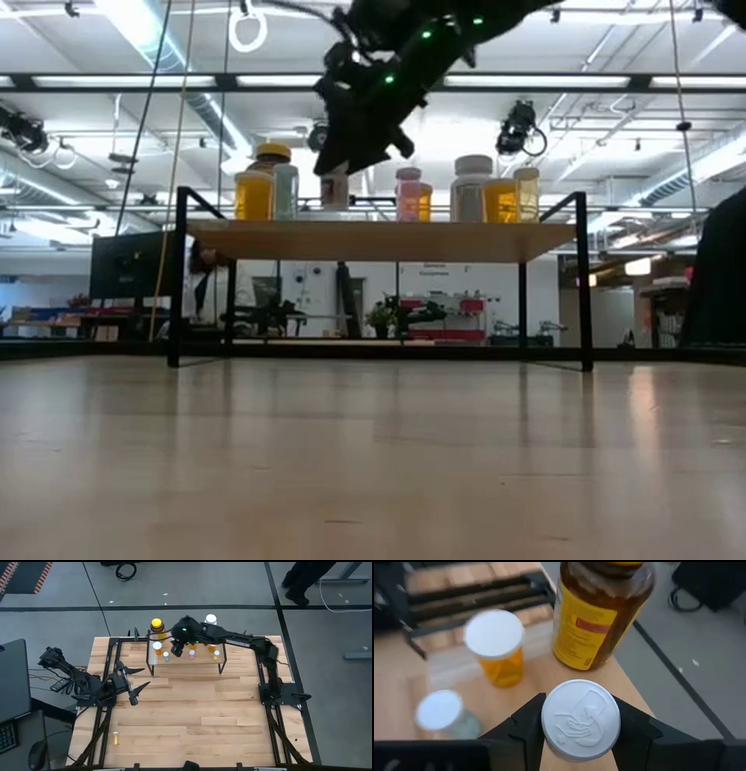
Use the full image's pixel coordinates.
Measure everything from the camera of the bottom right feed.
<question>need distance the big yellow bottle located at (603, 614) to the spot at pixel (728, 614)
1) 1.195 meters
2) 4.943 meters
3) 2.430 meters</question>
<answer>3</answer>
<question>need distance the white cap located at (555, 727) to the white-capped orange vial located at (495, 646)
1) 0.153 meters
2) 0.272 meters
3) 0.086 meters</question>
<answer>3</answer>
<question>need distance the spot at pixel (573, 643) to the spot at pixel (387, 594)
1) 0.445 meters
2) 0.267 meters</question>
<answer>1</answer>
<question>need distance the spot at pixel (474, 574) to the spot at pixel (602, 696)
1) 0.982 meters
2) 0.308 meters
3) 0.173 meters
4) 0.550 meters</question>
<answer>4</answer>
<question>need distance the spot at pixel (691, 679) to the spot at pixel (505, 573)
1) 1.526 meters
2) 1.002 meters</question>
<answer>1</answer>
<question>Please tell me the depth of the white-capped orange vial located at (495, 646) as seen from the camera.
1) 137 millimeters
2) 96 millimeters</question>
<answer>1</answer>
